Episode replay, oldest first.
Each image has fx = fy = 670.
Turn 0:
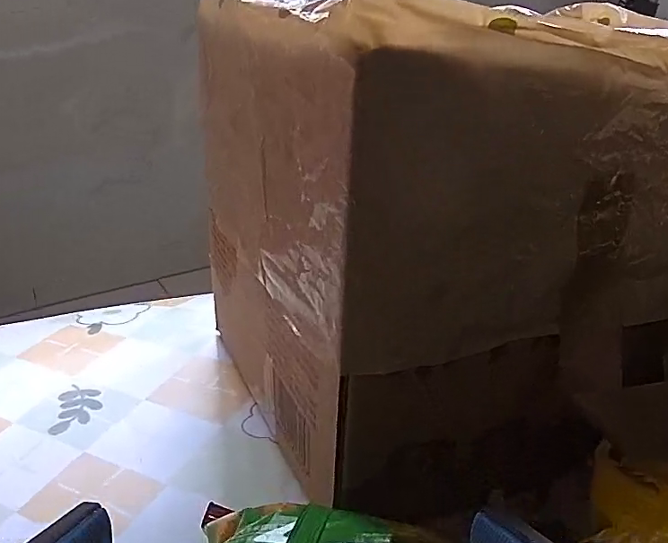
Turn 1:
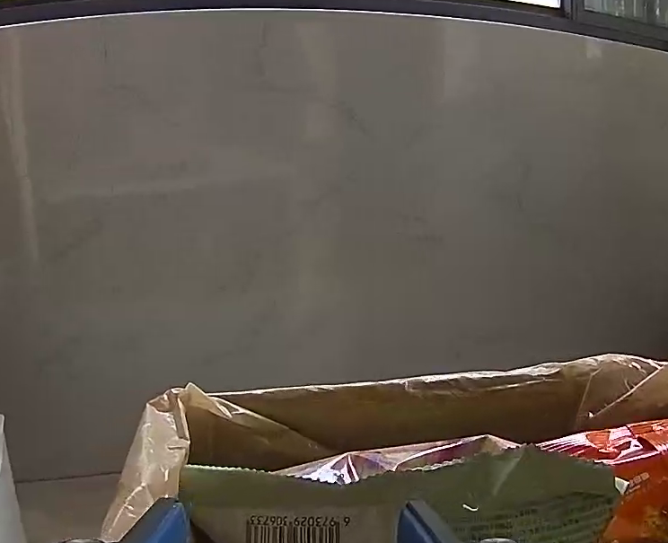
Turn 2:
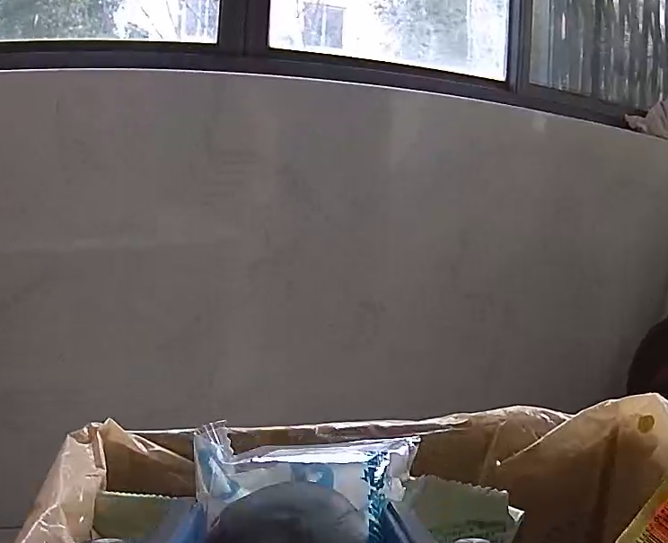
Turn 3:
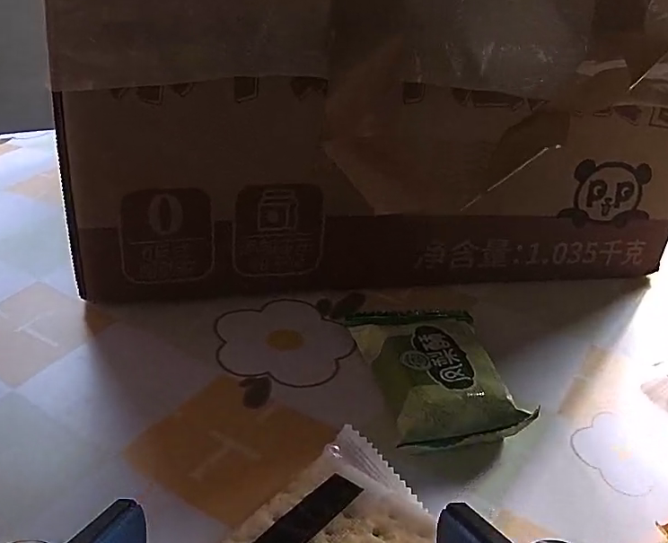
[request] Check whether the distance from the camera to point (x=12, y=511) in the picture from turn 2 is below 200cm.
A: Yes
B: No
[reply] A
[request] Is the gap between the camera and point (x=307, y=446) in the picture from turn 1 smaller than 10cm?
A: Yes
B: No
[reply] B
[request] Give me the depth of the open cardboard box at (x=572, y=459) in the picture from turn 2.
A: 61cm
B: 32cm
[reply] B
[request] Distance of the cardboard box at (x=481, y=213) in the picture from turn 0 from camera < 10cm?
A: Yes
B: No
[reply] B
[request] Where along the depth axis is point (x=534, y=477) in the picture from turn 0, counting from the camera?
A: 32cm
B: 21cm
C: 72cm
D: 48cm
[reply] A
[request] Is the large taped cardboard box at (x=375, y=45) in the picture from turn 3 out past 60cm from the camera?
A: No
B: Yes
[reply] A
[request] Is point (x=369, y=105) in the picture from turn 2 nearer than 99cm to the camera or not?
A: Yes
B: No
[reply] B
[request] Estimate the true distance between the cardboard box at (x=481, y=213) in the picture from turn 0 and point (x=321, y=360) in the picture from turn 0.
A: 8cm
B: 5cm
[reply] A
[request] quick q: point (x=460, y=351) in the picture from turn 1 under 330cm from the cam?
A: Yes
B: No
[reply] A
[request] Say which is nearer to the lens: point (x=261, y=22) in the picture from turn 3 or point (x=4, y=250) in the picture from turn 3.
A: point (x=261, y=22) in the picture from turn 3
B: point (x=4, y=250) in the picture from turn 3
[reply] A
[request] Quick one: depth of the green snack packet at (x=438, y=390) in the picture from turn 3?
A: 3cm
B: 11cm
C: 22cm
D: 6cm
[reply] C
